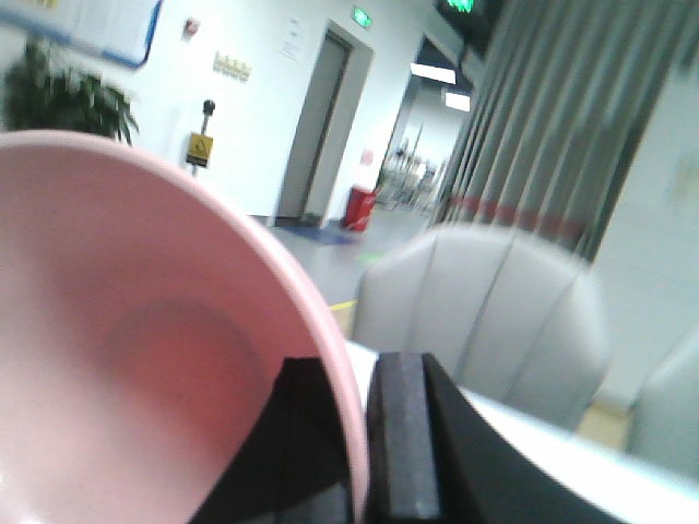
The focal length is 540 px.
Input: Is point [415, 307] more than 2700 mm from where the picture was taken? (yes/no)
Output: No.
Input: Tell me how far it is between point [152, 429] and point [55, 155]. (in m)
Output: It's about 0.090 m.
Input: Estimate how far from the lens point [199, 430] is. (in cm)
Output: Close to 16.2 cm.
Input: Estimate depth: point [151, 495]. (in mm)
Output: 159 mm, roughly.
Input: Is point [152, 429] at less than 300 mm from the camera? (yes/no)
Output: Yes.
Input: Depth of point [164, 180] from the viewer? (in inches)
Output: Its depth is about 4.6 in.
